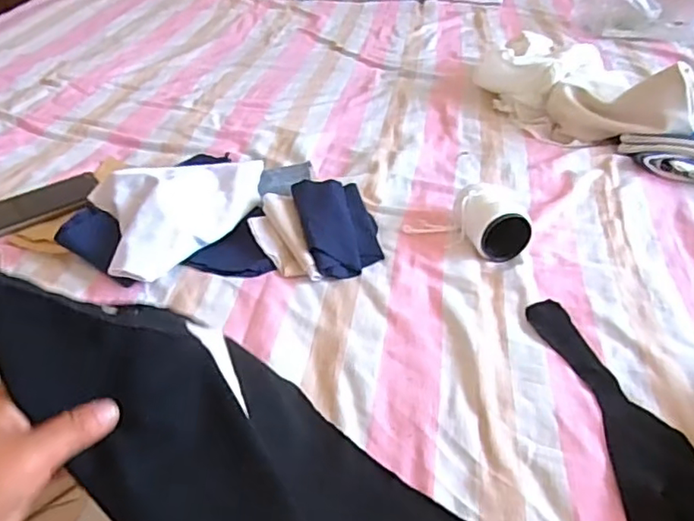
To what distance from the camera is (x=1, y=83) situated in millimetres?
1091

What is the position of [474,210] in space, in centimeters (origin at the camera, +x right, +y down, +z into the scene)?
(15.1, -5.9, 71.2)

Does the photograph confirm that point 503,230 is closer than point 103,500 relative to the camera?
No

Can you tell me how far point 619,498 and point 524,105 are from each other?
2.387ft

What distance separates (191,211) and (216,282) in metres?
0.100

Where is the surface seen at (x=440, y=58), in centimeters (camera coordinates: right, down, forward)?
(19.8, -42.9, 127.4)

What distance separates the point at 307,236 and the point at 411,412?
251mm

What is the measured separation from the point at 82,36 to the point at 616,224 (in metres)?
1.141

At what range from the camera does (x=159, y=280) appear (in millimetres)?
651

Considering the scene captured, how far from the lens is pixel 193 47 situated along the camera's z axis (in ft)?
4.273

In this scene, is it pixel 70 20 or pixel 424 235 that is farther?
pixel 70 20

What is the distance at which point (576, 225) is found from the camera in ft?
2.534

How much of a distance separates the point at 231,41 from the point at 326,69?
0.280 metres

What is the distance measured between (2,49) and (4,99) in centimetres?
24.0

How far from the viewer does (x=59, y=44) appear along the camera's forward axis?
48.65 inches

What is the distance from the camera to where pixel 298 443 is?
44.5 cm

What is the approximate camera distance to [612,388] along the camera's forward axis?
54.9cm

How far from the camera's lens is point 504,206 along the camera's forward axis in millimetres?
705

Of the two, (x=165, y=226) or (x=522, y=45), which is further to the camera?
(x=522, y=45)

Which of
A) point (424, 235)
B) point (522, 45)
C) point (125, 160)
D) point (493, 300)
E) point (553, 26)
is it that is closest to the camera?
point (493, 300)

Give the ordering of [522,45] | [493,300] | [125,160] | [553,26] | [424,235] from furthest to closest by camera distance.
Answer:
[553,26] → [522,45] → [125,160] → [424,235] → [493,300]

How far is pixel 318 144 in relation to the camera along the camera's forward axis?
92.4 centimetres

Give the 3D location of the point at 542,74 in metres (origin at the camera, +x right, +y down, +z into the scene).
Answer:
(0.325, -0.309, 0.996)
